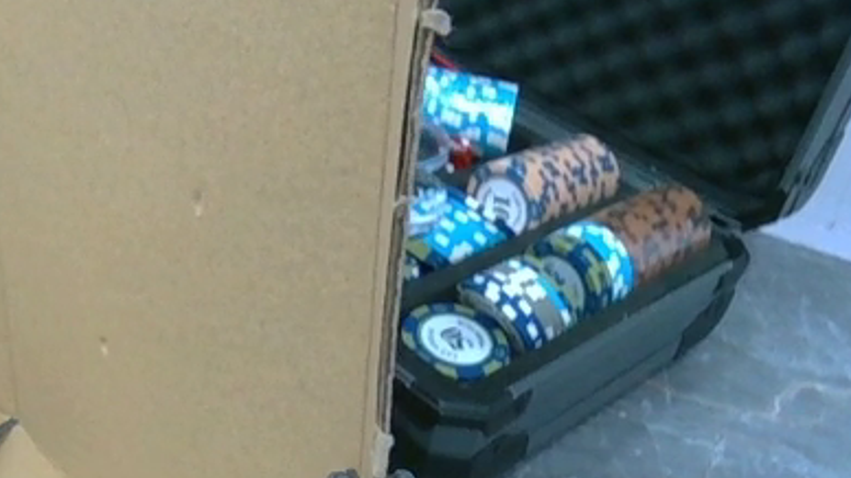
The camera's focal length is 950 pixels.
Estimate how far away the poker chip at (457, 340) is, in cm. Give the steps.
Actual size ≈ 3.8 cm
Edges: (417, 308), (494, 370)
Size in the image = √((494 - 417)² + (370 - 308)²) = 99 px
Depth = focal length · actual size / size in the image = 950 · 3.8 / 99 = 36.5 cm
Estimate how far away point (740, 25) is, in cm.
42.0
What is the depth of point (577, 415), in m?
0.381
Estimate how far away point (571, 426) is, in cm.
39.4
